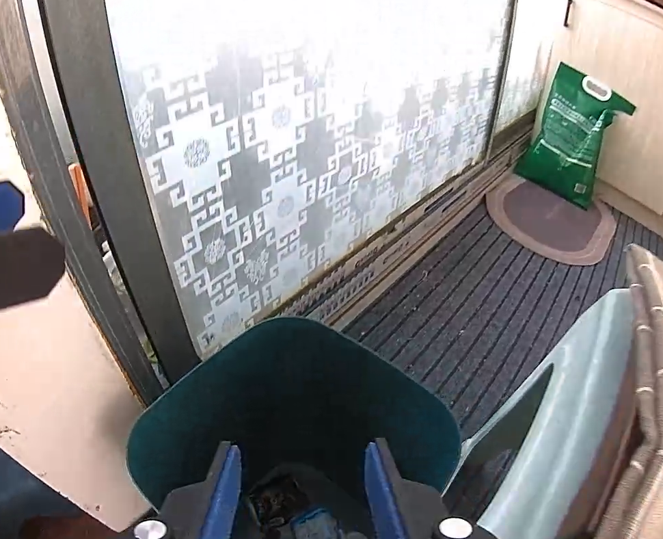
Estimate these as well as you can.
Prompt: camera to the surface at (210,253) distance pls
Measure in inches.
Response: The depth is 17.4 in.

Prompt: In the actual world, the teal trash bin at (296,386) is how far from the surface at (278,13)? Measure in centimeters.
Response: Around 39.0 cm.

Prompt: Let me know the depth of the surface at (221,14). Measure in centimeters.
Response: 31.0 cm, roughly.

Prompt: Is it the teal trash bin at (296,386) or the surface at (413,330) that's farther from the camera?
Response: The surface at (413,330) lies farther out.

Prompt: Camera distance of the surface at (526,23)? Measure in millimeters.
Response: Close to 998 mm.

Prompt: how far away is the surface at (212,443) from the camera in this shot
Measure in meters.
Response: 0.403 m.

